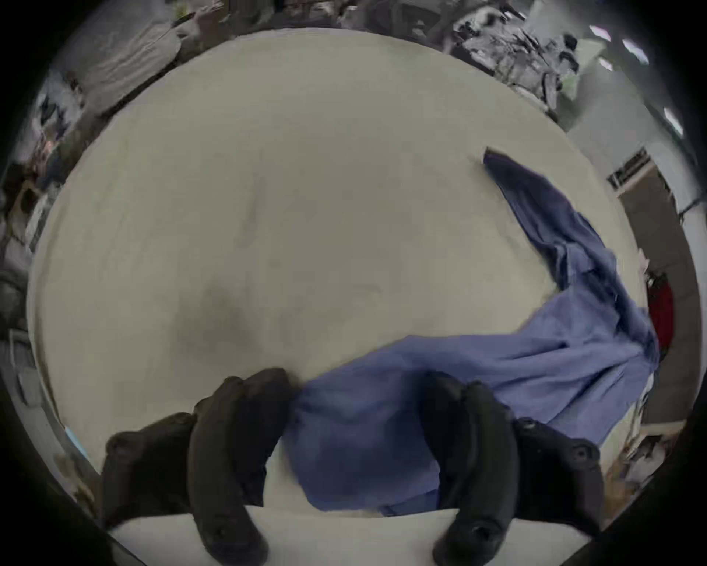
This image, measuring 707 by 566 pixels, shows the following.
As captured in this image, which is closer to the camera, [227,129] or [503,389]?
[503,389]

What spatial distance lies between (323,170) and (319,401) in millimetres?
141

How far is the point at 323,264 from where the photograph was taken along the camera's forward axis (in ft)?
0.363

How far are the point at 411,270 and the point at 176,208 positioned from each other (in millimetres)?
168

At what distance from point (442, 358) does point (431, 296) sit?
0.034 metres

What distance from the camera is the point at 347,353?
0.100 m

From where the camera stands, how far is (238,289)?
102 millimetres

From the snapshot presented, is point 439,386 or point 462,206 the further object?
point 462,206

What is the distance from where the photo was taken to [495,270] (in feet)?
0.400

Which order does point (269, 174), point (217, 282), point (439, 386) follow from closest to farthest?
1. point (439, 386)
2. point (217, 282)
3. point (269, 174)

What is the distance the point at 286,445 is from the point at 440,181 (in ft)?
0.654

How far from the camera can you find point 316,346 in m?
0.099

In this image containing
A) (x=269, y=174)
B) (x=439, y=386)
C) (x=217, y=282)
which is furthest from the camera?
(x=269, y=174)

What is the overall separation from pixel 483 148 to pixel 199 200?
0.867 ft

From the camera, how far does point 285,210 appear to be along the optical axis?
0.117 metres

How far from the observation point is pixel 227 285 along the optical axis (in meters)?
0.102

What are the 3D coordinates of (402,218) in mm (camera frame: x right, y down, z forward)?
(30, -41, 124)

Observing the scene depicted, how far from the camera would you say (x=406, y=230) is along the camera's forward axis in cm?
12.2

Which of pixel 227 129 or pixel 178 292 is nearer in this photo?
pixel 178 292

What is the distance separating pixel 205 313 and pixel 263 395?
0.059m

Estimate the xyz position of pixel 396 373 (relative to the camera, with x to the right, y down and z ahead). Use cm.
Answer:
(2.2, 4.6, 9.9)

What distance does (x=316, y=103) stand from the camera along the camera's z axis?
15.6 centimetres

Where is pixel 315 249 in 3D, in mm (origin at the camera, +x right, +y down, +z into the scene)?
(-21, -19, 112)
